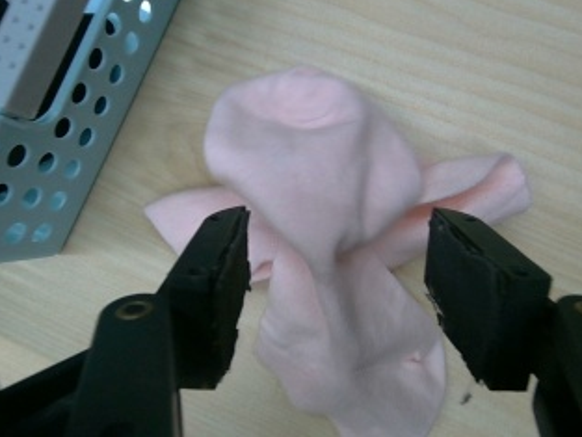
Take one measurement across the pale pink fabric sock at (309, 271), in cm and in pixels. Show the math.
Actual span ≈ 12.1 cm
Endpoints: (267, 365), (381, 114)
Span in the image = √((381 − 267)² + (365 − 114)²) = 276 px
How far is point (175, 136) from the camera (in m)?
0.19
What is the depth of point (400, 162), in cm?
16.9
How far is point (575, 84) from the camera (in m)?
0.18
